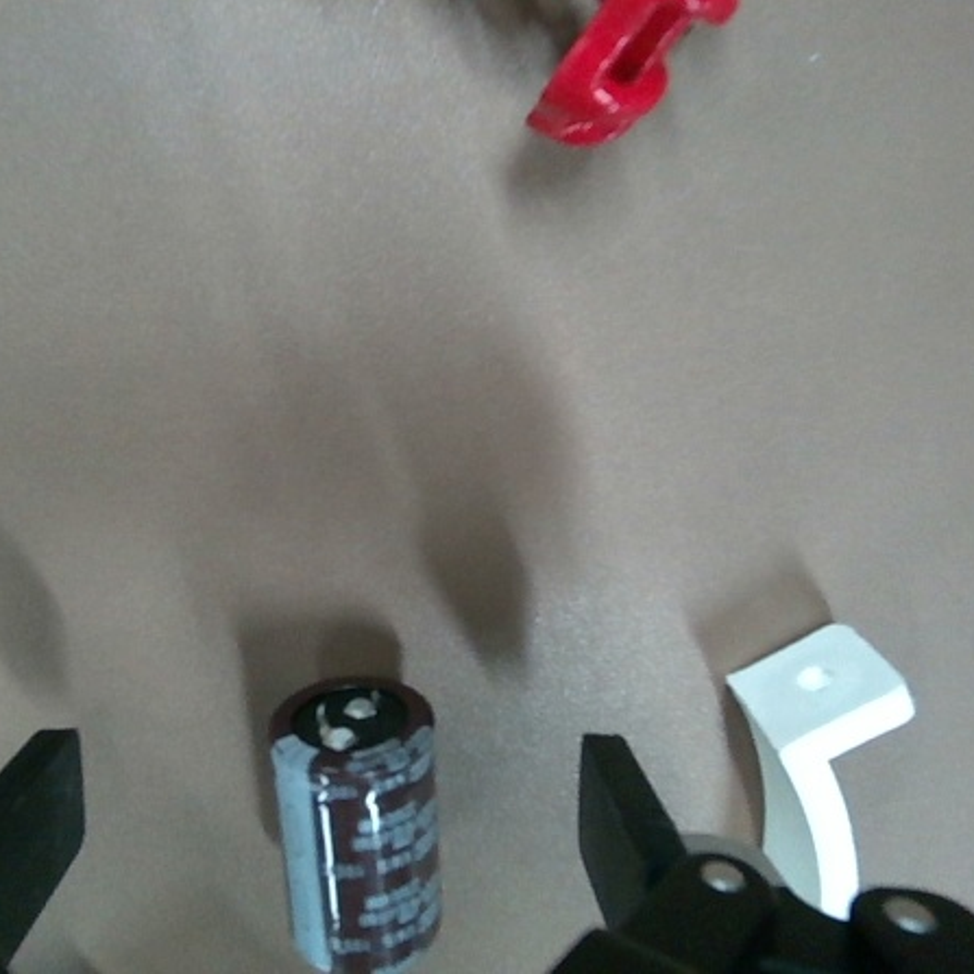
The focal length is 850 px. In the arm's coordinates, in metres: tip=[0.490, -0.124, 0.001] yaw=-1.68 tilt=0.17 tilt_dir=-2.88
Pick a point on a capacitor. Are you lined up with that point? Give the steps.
Capacitor: at (356, 735)
Where the gripper would land: (330, 779)
Error right in the picture ≈ 0.005 m
Error up in the picture ≈ 0.018 m
Picture right, in the arm's axes = (cos(yaw), sin(yaw)) = (cos(-1.68), sin(-1.68)) = (-0.109, -0.994)
Picture up, in the arm's axes = (-sin(yaw), cos(yaw)) = (0.994, -0.109)
Move = error right × picture right + error up × picture up = 0.005 × (-0.109, -0.994) + 0.018 × (0.994, -0.109) = (0.017, -0.007) m
Target = tip + move = (0.490, -0.124) + (0.017, -0.007) = (0.507, -0.131) m
Length of the move = √(0.017² + (-0.007)²) = 0.018 m
Lined up (within 0.02 m)? 0.018 < 0.02, so yes
